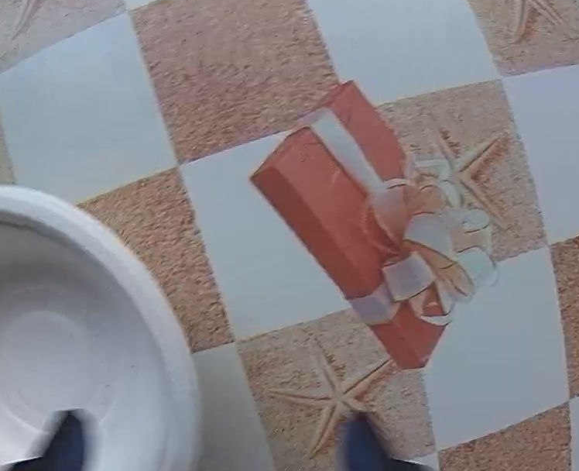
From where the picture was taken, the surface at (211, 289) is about 6.6 inches away.
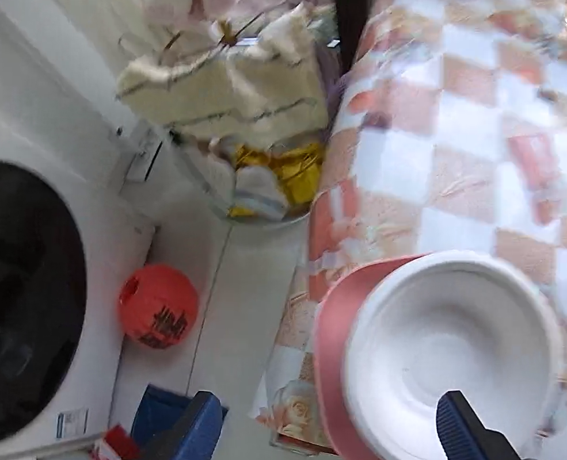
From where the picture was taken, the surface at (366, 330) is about 7.0 inches away.
